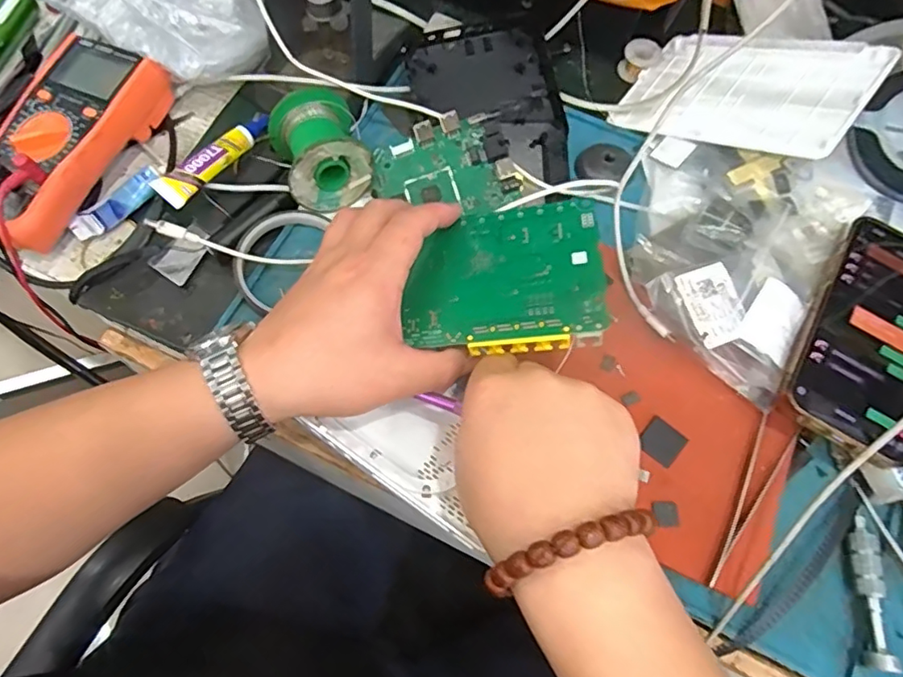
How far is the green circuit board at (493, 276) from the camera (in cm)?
34.9
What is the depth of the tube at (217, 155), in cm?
44.7
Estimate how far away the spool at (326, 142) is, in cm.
42.3
